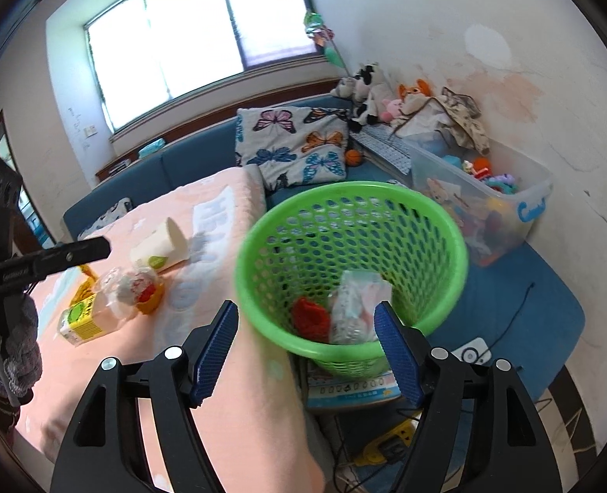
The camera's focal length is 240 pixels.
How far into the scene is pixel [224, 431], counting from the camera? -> 14.5 cm
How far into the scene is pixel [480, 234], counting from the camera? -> 48.0 cm
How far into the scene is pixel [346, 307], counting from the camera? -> 36.7 cm
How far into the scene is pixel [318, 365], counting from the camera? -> 39.4 cm
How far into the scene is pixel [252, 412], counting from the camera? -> 15.8 cm
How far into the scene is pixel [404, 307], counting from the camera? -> 39.4 cm
